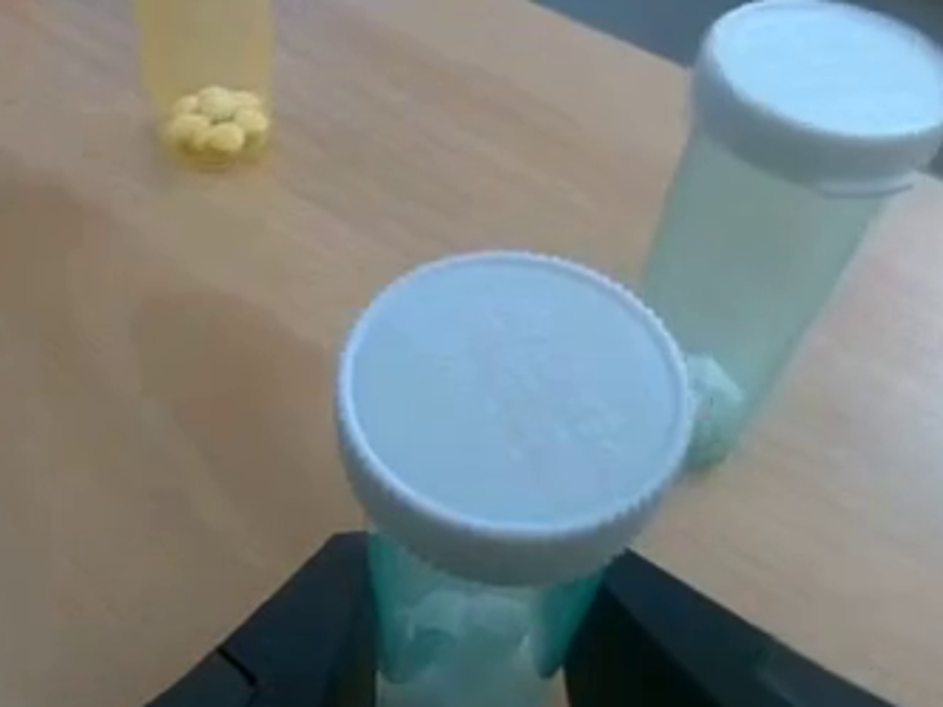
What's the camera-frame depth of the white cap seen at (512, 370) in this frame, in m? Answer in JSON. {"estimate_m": 0.069}
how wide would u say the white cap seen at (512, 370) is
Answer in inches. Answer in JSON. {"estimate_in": 1.0}
